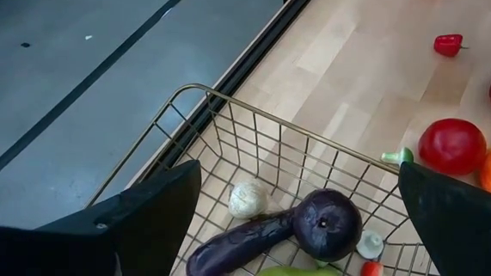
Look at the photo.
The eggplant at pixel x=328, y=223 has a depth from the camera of 26.1 cm.
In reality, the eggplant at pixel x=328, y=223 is 6.7 cm wide.
